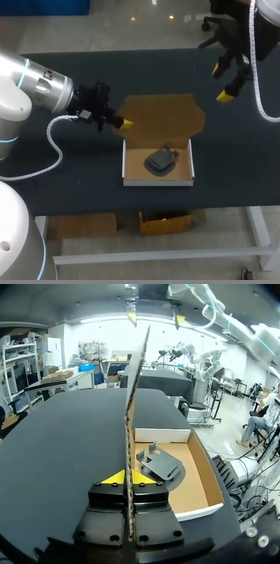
In this picture, how far from the camera is the phone stand @ (162,464)? Tell me briefly. 230 mm.
What's the depth to the box @ (200,504)? Tell me briefly. Looks like 156 mm.
What's the z-distance of the spot at pixel (116,333) from the camera? Answer in a sentence. I'd say 3443 mm.
Which one is more in the foreground, the spot at pixel (59,406) or the spot at pixel (204,505)? Answer in a sentence. The spot at pixel (204,505) is closer.
I want to know how far the spot at pixel (63,332) is from the camera. Tell me briefly. About 2656 mm.
At what distance from the camera does the spot at pixel (211,493) appear? Tell me briefly. Somewhere near 157 mm.
Tell me how far into the scene the spot at pixel (123,355) sits, measured from the camera. Answer in a sentence. That's 3918 mm.
